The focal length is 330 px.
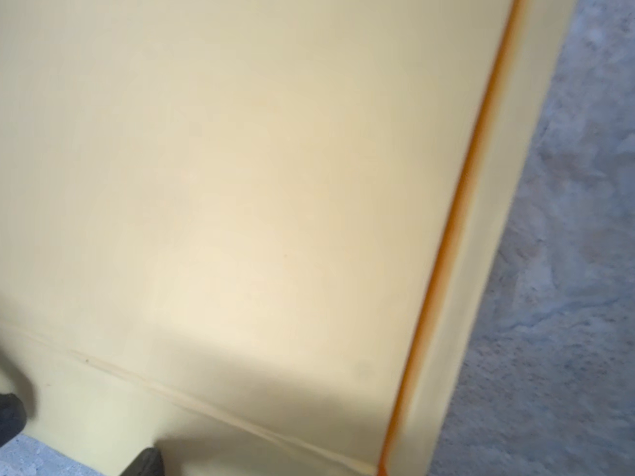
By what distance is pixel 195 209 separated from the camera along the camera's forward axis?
7.5cm

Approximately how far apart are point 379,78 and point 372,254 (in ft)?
0.100

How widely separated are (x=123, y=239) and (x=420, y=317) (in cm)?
7.3

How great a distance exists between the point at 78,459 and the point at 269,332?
82 millimetres

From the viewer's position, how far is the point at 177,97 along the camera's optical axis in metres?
0.074

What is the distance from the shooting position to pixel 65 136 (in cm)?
8.1

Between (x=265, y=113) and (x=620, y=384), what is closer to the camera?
(x=265, y=113)

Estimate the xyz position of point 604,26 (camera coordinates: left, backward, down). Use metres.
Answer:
(-0.081, -0.118, -0.056)

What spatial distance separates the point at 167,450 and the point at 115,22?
4.06 inches

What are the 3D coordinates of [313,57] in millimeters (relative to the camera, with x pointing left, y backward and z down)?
(2, -68, -32)

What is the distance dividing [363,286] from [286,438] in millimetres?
39

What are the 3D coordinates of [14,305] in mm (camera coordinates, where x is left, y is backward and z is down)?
(96, -88, 19)

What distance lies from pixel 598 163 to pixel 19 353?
0.187 metres

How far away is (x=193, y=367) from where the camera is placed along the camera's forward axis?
0.252 ft

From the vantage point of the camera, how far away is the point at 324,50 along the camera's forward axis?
68 millimetres

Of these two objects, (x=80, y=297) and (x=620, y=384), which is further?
(x=620, y=384)

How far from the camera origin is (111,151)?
7.8 cm

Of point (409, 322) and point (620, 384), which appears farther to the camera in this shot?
point (620, 384)

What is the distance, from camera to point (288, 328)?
0.072m

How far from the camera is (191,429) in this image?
78 millimetres

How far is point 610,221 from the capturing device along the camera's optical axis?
0.111 m
